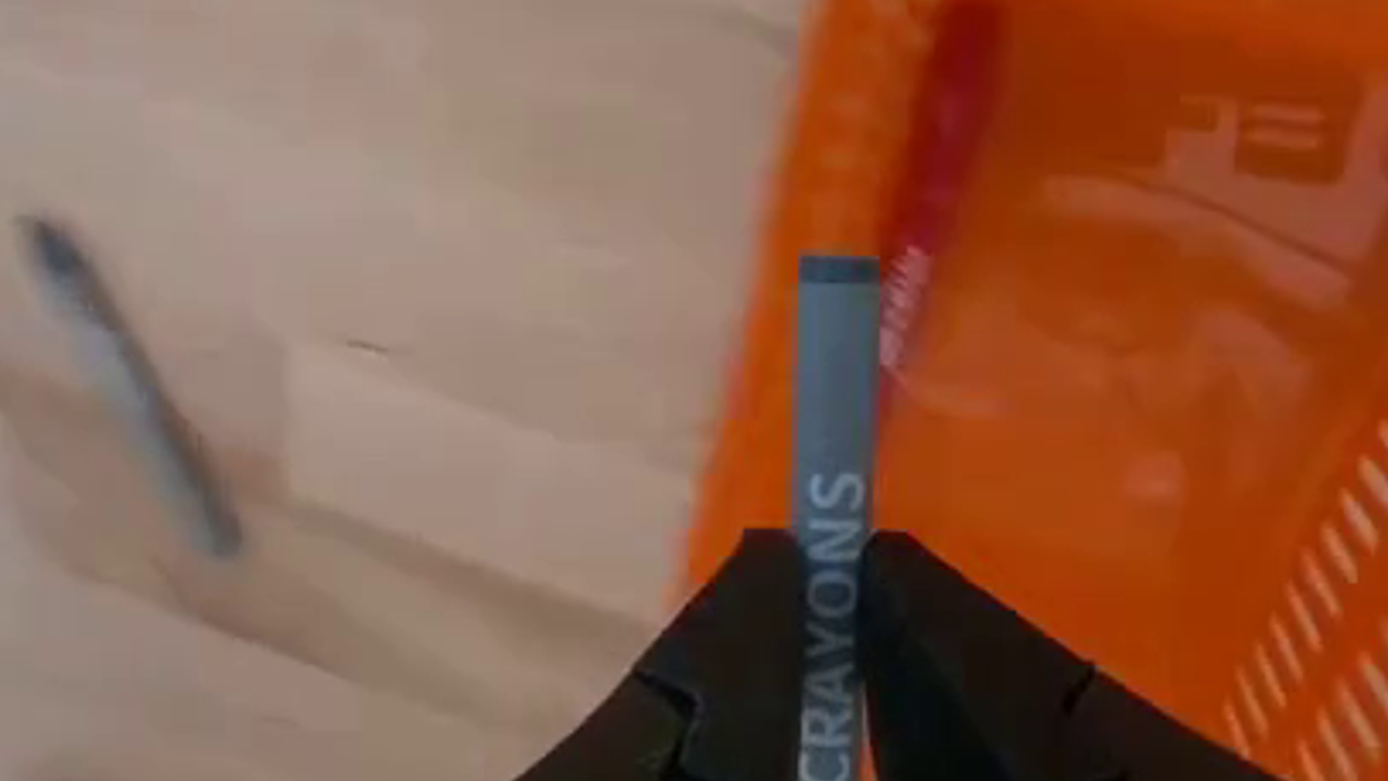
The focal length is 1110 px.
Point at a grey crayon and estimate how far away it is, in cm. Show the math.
Pixel: (110, 349)
Opposite edges: (31, 220), (231, 554)
Size in pixels = sqrt((231 - 31)**2 + (554 - 220)**2) = 389 px
Real size ~ 9.2 cm
Depth = focal length * real size / size in pixels = 1110 * 9.2 / 389 = 26.3 cm
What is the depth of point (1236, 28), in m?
0.172
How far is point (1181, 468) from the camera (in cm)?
20.5
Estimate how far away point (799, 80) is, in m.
0.193
